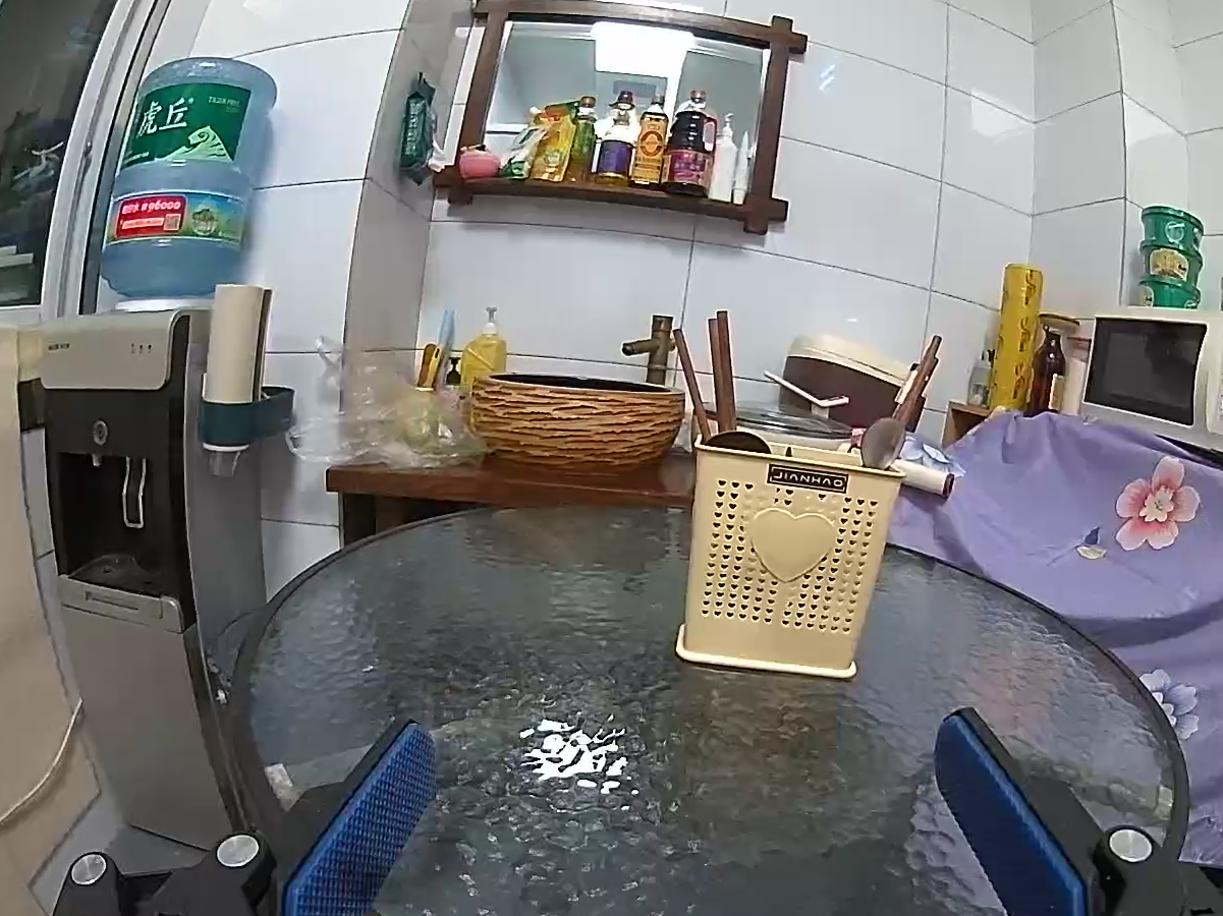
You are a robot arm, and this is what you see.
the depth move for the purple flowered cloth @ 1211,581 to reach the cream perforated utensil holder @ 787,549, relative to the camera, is closer
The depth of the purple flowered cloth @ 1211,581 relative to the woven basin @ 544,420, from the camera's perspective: closer.
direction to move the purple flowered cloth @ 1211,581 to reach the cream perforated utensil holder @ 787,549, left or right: left
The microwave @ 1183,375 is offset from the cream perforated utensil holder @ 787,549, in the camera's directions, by 80.5 cm right, 29.5 cm up and 39.4 cm forward.
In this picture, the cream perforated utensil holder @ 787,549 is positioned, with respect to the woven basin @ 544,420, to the right.
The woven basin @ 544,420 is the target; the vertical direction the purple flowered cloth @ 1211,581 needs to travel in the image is up.
